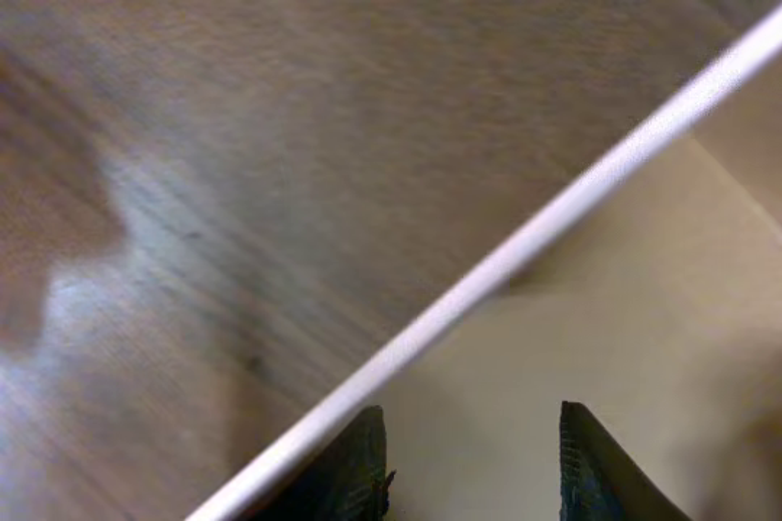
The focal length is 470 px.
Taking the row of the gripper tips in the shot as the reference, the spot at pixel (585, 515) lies below it.
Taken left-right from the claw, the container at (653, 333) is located 6 cm right.
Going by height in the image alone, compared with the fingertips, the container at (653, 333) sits higher.
